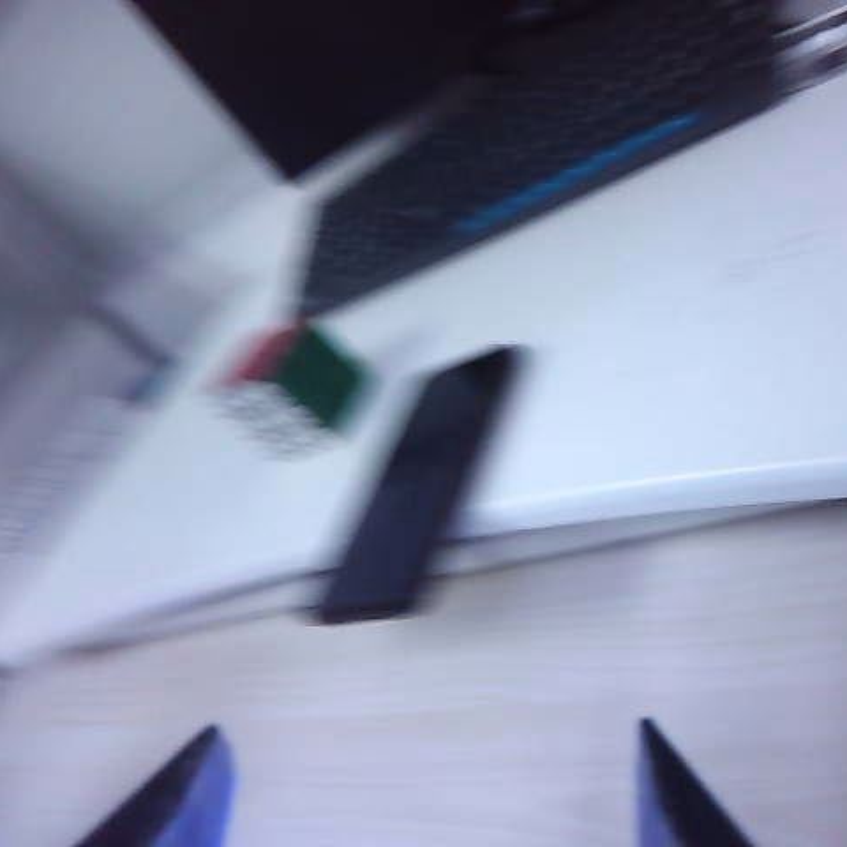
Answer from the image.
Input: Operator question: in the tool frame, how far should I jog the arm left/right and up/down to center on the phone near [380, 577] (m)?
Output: left by 0.049, down by 0.144
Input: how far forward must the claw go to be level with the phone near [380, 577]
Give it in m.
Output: 0.182
